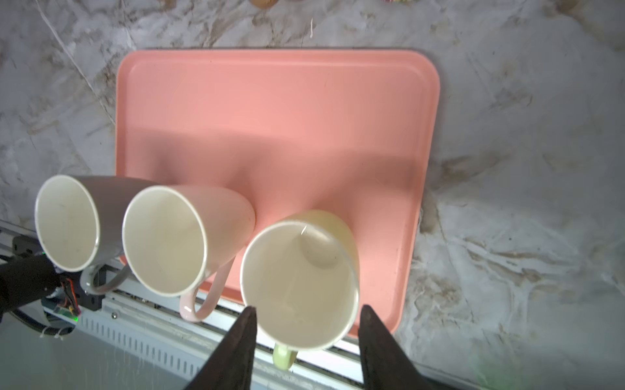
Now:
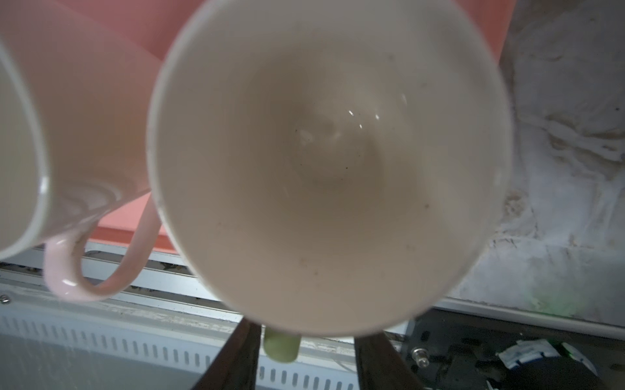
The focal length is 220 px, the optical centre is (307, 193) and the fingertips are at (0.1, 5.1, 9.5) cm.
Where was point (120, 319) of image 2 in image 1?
[180, 342]
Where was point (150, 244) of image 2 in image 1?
[219, 292]
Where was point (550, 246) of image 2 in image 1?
[485, 330]
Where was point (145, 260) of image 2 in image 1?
[216, 302]
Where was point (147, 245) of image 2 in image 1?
[218, 293]
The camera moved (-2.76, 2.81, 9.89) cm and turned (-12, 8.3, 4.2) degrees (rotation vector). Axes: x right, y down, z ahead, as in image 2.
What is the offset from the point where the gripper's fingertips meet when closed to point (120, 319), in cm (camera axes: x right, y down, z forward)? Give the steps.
Same point in image 1: (180, 342)
Lens distortion: small, but non-square pixels can throw off triangulation
Estimated depth ≈ 21.4 cm
Right of the camera ≈ -18.2 cm
Down from the camera ≈ 11.5 cm
Offset = (right, down, depth) - fingertips = (-18.2, 11.5, 21.4) - (0.1, 5.1, 9.5) = (-18.3, 6.4, 11.9) cm
Is that point where the fingertips would close? no
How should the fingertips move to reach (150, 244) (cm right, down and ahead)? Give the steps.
Same point in image 1: (219, 292)
Lens distortion: small
With the camera's turn undone = (219, 292) rotated by (12, -8.3, -4.2) degrees = (194, 252)
Parallax in x = 194 - 150 = 44 px
Pixels from centre = 194 - 307 = -113 px
Depth = (focal length * move right - pixels from centre * move ahead) / parallax = (220 * (-2.76) - (-113) * 9.89) / 44 = (-607.2 - (-1117.57)) / 44 = 510.37 / 44 = 11.6 cm
Right of the camera ≈ -8.3 cm
Down from the camera ≈ 2.5 cm
Offset = (right, down, depth) - fingertips = (-8.3, 2.5, 11.6) - (0.1, 5.1, 9.5) = (-8.4, -2.6, 2.1) cm
Is that point where the fingertips would close? no
